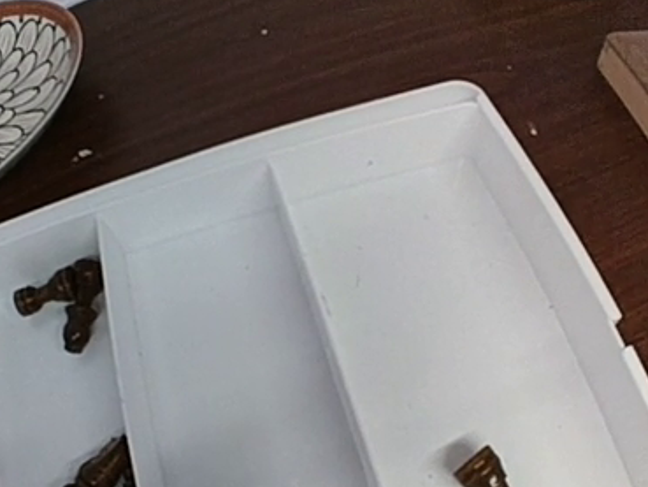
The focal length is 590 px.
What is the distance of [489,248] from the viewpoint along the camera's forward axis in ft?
0.864

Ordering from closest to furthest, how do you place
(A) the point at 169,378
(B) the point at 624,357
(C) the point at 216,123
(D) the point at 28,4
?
1. (B) the point at 624,357
2. (A) the point at 169,378
3. (C) the point at 216,123
4. (D) the point at 28,4

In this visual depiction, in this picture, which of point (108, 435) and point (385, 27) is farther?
point (385, 27)

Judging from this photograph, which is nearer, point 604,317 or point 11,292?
point 604,317

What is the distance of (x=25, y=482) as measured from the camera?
21.5 cm

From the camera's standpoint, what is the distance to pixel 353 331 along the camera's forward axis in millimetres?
245

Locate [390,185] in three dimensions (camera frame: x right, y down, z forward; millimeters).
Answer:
(32, -28, 286)

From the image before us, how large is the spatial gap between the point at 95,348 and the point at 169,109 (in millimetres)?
153

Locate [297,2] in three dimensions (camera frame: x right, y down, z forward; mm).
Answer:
(-16, -166, 386)

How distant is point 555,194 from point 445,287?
3.31 inches

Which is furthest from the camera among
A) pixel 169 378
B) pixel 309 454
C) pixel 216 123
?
pixel 216 123

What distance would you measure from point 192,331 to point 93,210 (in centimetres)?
6.9

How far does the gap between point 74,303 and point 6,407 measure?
0.059m

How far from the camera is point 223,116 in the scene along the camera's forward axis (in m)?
0.327

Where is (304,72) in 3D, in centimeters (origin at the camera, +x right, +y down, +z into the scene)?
(-1.1, -10.1, 34.3)

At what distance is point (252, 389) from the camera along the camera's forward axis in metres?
0.234

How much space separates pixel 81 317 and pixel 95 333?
0.038ft

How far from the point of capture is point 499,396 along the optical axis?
22.6 centimetres

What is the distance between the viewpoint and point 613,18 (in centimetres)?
36.8

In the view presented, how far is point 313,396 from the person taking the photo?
231 millimetres

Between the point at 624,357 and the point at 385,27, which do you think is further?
the point at 385,27

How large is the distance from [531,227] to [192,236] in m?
0.155

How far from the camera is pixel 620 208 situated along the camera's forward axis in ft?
0.912
